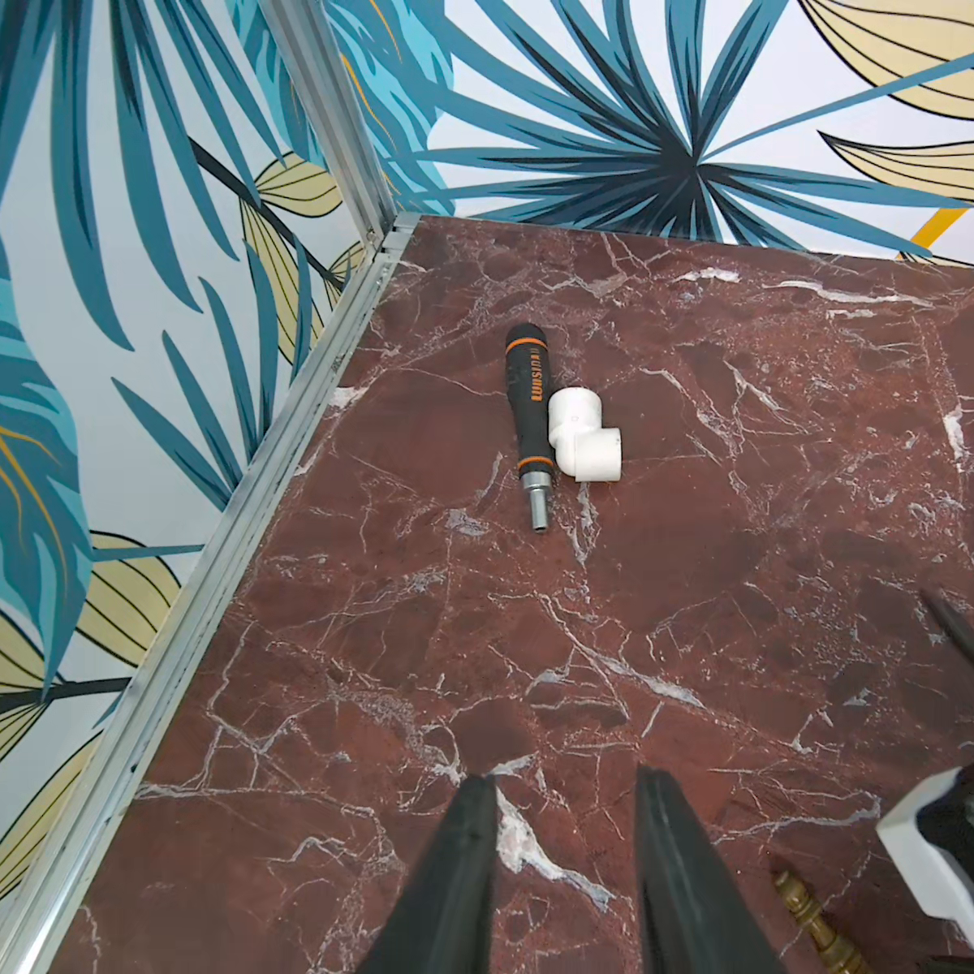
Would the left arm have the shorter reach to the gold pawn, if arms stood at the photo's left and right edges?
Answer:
no
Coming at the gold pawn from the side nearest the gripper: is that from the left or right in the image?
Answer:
left
